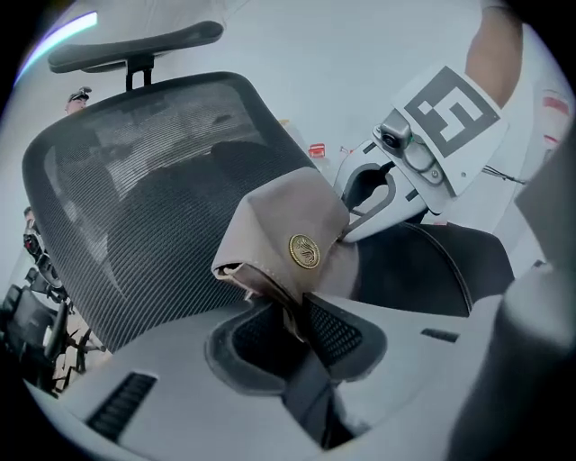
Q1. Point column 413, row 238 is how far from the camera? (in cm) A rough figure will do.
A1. 23 cm.

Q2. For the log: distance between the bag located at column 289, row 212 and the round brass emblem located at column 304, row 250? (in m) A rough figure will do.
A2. 0.04 m.

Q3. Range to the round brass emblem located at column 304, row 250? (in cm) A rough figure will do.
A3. 13 cm.

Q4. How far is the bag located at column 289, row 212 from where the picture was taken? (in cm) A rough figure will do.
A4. 13 cm.

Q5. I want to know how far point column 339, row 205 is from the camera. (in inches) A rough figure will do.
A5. 6 in.

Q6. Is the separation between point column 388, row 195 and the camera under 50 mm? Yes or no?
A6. No.

